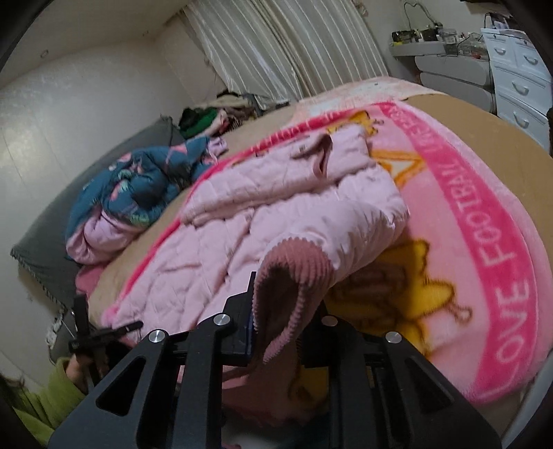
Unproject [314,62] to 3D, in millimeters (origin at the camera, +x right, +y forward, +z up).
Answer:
(496, 2062, 2086)

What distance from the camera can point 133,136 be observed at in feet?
5.626

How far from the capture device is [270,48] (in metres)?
1.989

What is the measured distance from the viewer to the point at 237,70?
90.13 inches

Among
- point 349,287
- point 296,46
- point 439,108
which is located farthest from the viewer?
point 296,46

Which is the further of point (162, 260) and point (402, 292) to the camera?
point (162, 260)

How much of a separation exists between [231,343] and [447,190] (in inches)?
13.85

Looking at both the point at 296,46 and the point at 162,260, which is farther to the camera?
the point at 296,46

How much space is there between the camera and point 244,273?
0.946ft

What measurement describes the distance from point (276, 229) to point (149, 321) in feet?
0.964

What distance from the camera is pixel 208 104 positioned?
2.226 m

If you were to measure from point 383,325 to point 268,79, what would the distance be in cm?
304.0

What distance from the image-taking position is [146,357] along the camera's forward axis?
4.9 cm

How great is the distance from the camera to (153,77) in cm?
207.7

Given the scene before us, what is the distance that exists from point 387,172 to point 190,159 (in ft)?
3.281

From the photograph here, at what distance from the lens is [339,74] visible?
2.122 meters

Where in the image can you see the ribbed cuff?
(294, 273)

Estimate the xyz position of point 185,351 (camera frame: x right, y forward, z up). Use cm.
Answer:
(-3.1, 6.0, -4.4)
